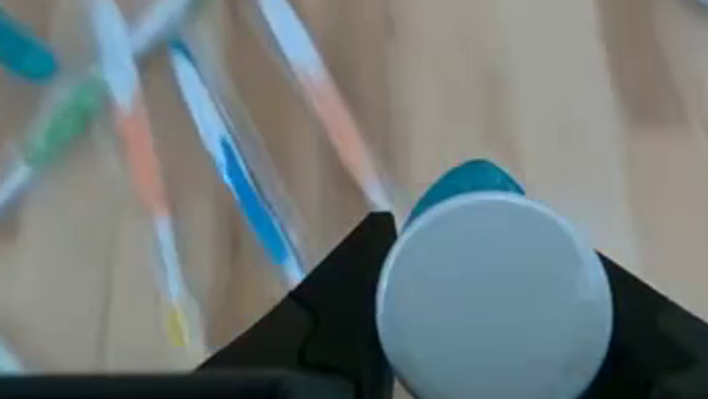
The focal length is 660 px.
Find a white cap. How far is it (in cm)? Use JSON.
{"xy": [491, 290], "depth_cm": 6.6}
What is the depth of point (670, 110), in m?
0.285
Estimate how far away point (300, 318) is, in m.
0.070
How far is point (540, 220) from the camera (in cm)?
6.8
